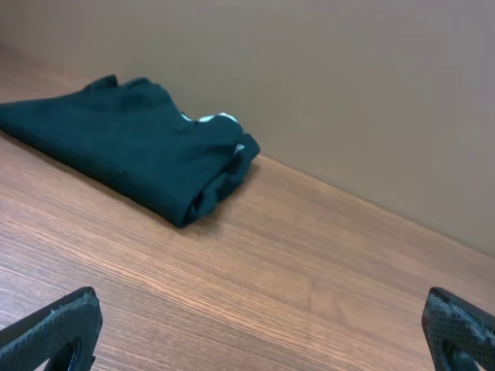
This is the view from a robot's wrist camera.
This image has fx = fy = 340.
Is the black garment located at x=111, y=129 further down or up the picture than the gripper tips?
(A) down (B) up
B
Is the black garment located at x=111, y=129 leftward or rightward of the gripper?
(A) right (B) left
B
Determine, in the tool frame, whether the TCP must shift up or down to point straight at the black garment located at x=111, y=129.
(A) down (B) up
A
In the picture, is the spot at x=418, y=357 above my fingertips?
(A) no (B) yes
A
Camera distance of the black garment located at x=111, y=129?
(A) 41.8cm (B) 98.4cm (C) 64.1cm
A
